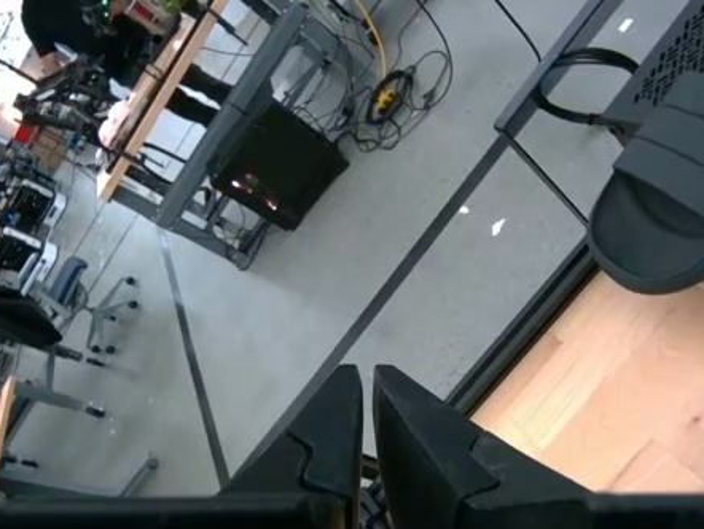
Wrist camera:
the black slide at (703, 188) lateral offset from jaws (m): 0.214 right
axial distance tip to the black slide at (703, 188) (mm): 201
